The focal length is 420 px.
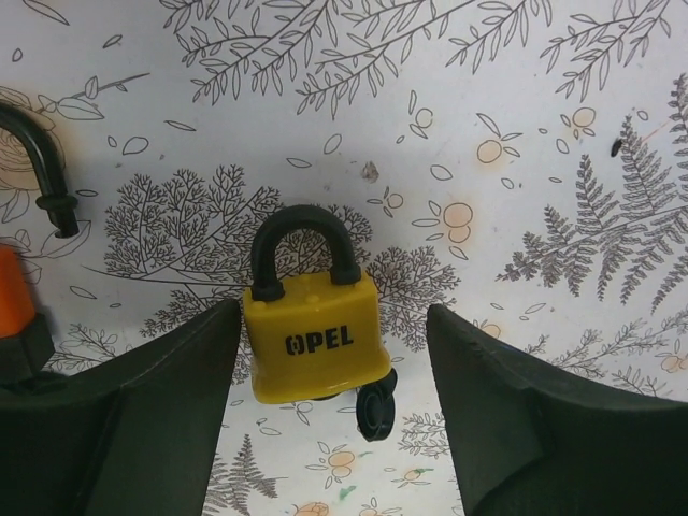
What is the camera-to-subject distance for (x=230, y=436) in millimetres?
188

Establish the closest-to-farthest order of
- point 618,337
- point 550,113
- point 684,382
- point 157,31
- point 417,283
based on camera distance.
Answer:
point 157,31, point 550,113, point 417,283, point 618,337, point 684,382

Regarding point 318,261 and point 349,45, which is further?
point 318,261

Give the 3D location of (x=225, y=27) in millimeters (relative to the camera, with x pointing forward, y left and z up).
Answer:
(115, 30, 64)

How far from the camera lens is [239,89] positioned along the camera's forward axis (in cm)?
12.2

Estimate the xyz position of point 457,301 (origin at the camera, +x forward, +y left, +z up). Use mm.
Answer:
(170, -49, -16)

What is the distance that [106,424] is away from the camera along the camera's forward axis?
6.5 cm

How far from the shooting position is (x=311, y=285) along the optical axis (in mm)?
141

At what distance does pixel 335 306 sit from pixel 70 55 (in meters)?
0.102

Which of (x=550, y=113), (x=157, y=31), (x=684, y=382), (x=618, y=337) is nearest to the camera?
(x=157, y=31)

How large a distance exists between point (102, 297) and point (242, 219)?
58 mm

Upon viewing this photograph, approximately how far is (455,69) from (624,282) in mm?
120

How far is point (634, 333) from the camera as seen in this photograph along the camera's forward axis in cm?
19.3

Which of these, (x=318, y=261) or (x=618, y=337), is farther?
(x=618, y=337)

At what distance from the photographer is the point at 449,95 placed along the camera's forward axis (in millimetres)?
131

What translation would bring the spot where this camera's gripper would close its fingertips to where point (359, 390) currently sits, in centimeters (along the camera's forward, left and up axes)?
(2.5, -1.1, -3.5)

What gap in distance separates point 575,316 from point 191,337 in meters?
0.161

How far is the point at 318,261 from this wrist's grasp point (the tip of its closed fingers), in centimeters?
1.9

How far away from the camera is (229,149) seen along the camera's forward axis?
0.130 metres

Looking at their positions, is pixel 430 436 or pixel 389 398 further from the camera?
pixel 430 436

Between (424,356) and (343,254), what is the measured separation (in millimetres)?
71

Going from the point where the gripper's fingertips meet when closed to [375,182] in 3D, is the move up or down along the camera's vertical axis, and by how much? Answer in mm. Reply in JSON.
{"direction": "up", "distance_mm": 45}

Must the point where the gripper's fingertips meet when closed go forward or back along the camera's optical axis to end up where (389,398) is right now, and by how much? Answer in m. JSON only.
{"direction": "forward", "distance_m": 0.019}

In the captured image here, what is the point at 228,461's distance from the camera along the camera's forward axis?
0.641 feet

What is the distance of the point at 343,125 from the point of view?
0.430 feet

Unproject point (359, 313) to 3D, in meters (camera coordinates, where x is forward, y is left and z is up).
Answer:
(0.136, -0.008, -0.017)
